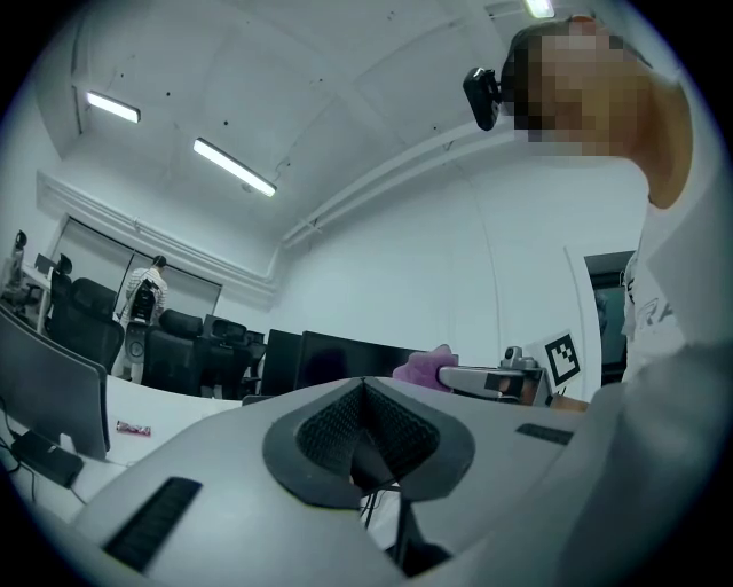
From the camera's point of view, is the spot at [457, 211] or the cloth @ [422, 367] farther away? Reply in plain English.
The spot at [457, 211], by depth.
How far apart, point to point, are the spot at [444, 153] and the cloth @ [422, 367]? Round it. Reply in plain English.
roughly 1.8 metres
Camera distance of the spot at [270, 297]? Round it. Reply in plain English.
3.3 metres, roughly.
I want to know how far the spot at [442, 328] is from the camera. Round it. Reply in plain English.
About 1.2 metres from the camera.
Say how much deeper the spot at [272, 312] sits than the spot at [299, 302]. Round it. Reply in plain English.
by 0.6 metres
